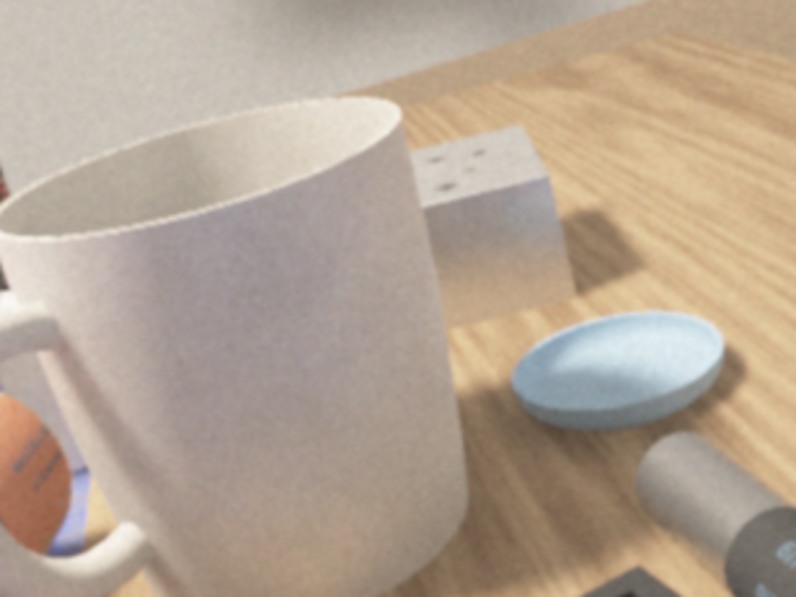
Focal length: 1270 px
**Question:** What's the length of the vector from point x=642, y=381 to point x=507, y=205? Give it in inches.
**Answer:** 3.3 in

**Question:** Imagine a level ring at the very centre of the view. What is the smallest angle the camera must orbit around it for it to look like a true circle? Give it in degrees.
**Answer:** 70 degrees

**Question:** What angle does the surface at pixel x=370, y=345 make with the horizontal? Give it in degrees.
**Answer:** 87 degrees

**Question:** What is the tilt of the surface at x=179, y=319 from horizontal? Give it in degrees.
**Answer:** 88 degrees

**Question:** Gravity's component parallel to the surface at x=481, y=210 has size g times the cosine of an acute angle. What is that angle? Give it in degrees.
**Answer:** 0 degrees

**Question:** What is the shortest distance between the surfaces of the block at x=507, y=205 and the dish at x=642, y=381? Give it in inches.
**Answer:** 1.7 in

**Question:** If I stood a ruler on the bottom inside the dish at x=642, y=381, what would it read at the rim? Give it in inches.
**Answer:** 0.3 in

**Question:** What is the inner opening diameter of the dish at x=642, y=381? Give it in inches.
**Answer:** 2.1 in

